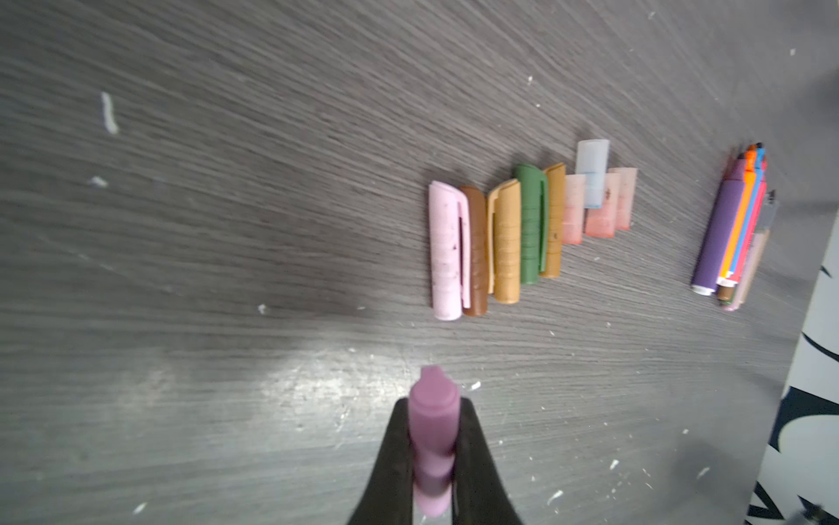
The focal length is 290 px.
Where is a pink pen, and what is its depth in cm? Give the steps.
Pixel: (447, 199)
Endpoints: (448, 184), (453, 320)
Span in the image = sqrt((453 - 448)**2 + (320 - 184)**2) = 136 px
Physical span ~ 5.7 cm
Depth = focal length * physical span / span in the image = 290 * 5.7 / 136 = 12.2 cm
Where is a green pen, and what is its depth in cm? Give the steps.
Pixel: (531, 177)
Endpoints: (530, 165), (537, 281)
Span in the image = sqrt((537 - 530)**2 + (281 - 165)**2) = 116 px
Physical span ~ 5.7 cm
Depth = focal length * physical span / span in the image = 290 * 5.7 / 116 = 14.2 cm
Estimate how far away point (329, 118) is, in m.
0.109
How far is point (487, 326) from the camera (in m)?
0.162
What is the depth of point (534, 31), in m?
0.146
